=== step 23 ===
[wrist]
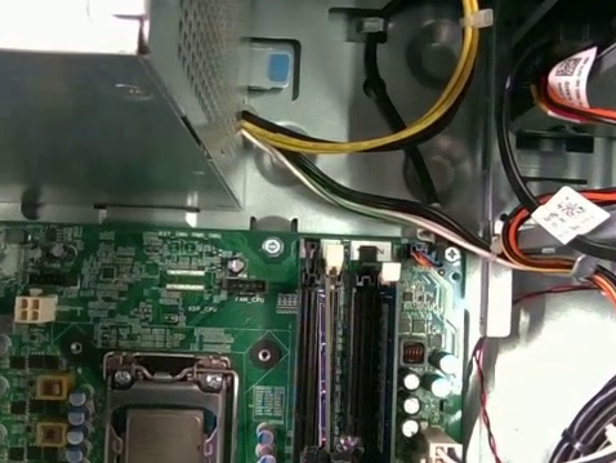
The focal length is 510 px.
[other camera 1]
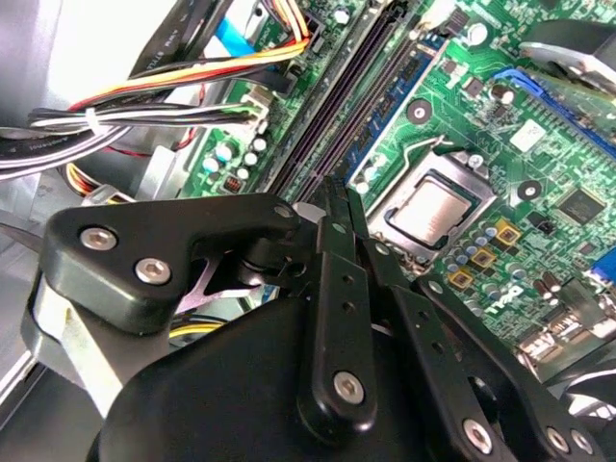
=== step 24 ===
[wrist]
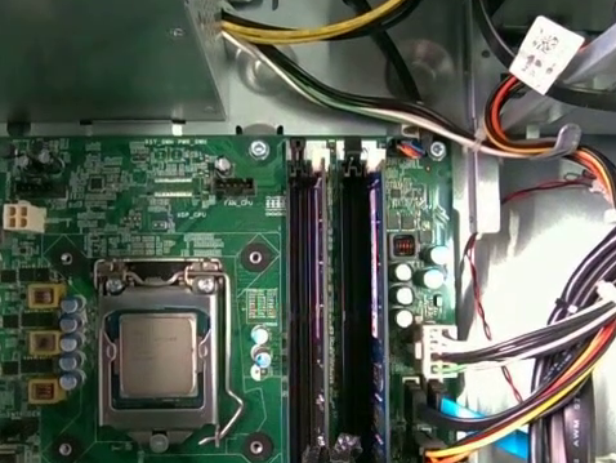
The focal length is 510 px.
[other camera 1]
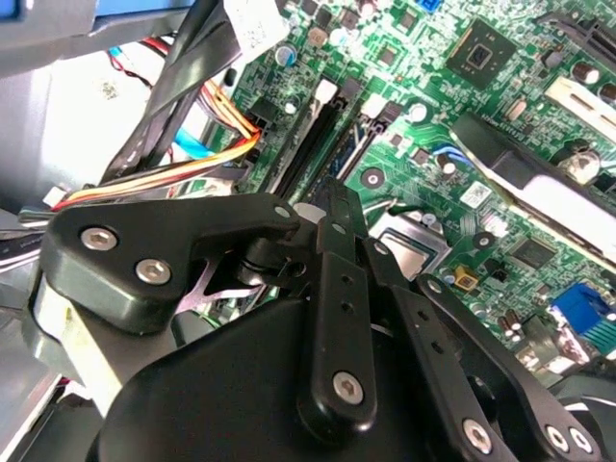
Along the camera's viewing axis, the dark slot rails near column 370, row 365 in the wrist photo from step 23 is 19 centimeters out.
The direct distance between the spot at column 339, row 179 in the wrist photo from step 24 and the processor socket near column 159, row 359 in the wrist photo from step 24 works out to 10 centimeters.
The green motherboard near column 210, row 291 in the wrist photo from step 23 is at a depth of 20 centimeters.
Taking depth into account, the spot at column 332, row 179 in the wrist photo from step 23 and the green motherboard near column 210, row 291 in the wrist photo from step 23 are 7 centimeters apart.
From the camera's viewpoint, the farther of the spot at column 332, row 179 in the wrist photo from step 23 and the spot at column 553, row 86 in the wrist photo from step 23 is the spot at column 332, row 179 in the wrist photo from step 23.
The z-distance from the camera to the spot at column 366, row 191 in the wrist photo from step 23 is 22 centimeters.
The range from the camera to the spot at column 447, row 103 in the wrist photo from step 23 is 16 centimeters.
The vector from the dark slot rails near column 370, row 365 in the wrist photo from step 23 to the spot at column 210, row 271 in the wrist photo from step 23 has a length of 7 centimeters.
